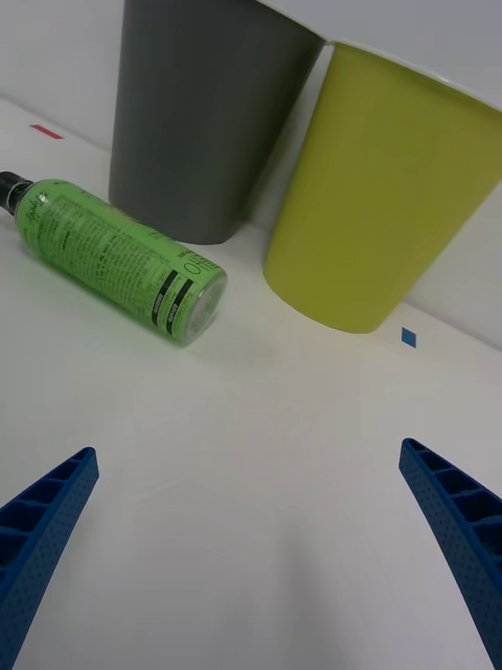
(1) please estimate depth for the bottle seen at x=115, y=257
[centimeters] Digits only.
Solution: 29.1
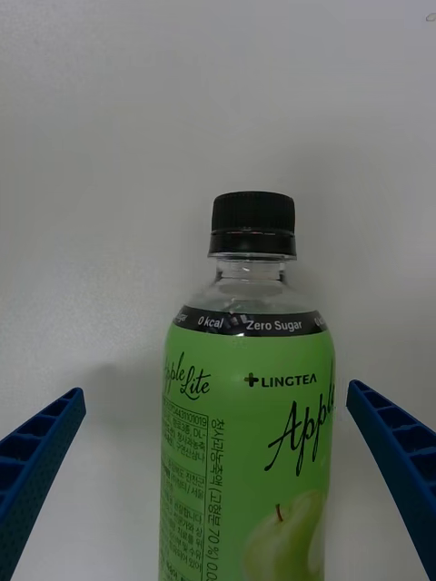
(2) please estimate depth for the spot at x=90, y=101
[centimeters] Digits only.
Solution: 15.4
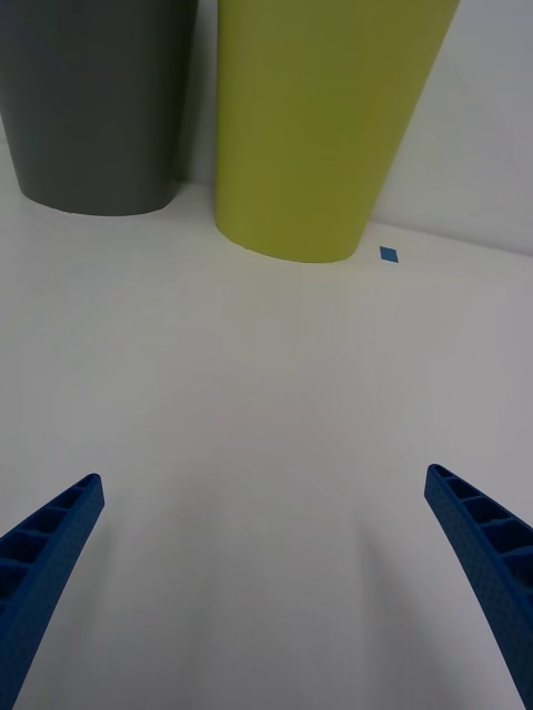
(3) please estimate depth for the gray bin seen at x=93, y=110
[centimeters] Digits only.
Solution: 35.7
